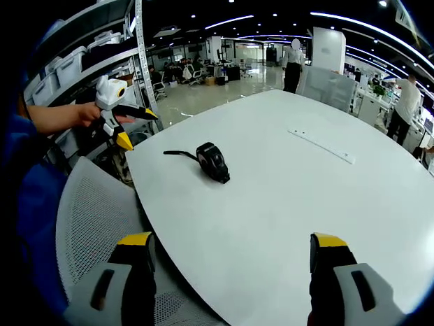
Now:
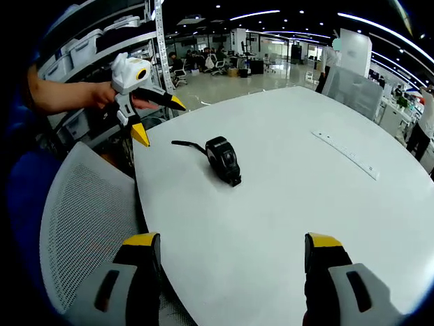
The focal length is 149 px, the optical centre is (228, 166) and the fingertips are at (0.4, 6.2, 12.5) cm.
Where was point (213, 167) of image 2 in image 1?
[204, 170]
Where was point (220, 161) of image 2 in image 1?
[210, 162]
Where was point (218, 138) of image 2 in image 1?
[206, 143]
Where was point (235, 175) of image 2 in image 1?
[225, 174]
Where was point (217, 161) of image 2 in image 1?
[208, 164]
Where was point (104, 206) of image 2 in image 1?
[111, 213]
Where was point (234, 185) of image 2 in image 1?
[224, 182]
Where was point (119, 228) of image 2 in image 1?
[128, 232]
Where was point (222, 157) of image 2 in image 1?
[212, 158]
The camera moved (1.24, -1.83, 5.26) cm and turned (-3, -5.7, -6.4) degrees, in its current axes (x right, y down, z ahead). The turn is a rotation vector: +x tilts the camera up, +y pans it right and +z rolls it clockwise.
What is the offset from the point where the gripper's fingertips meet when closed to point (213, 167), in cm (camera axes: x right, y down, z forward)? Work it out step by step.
In image 1: (204, 170)
Lens distortion: small
Without the rotation = (204, 170) rotated by (3, 5.7, 6.4) degrees = (219, 160)
Shift in y = 160 - 167 = -7 px, too small to triangulate
Estimated depth ≈ 35.3 cm
Right of the camera ≈ -3.6 cm
Down from the camera ≈ 0.4 cm
From the fingertips = (right, down, depth) - fingertips = (-3.6, 0.4, 35.3) - (0.4, 6.2, 12.5) = (-4.0, -5.8, 22.8) cm
Between the fingers? no
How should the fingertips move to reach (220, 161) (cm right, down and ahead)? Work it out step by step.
In image 1: (210, 162)
Lens distortion: small
Without the rotation = (210, 162) rotated by (3, 5.7, 6.4) degrees = (226, 153)
Shift in y = 153 - 161 = -8 px, too small to triangulate
Estimated depth ≈ 30.8 cm
Right of the camera = (x - centre x) · depth / focal length = (220 - 228) · 30.8 / 149 = -1.7 cm
Down from the camera = (y - centre y) · depth / focal length = (161 - 166) · 30.8 / 149 = -1.0 cm
From the fingertips = (right, down, depth) - fingertips = (-1.7, -1.0, 30.8) - (0.4, 6.2, 12.5) = (-2.1, -7.2, 18.3) cm
Between the fingers? no
